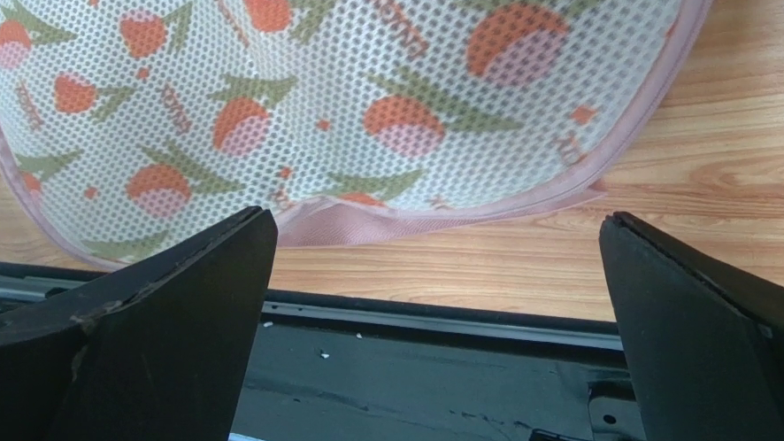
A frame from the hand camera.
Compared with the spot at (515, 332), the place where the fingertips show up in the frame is higher.
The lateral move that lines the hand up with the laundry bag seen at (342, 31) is 1 inch left.
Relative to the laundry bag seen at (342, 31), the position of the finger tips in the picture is lower.
